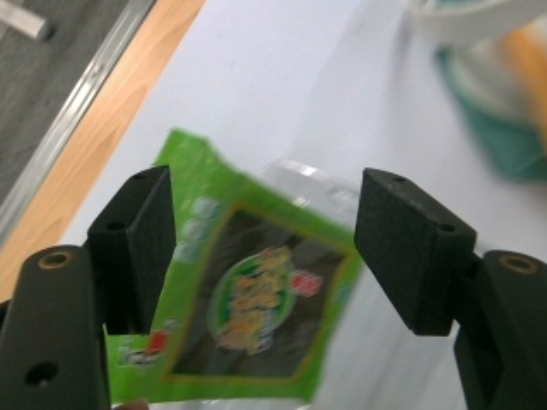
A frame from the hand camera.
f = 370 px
Which is the far one, point [50, 275] or the packet at [255, 299]?
Answer:
the packet at [255, 299]
How far off is point [214, 210] from whoever took this picture?
Answer:
14.9 cm
Which of point [371, 371] or point [221, 371] is the shorter distance from the camera?
Answer:
point [221, 371]
Depth estimate for point [392, 202], please.
Answer:
9.8 cm
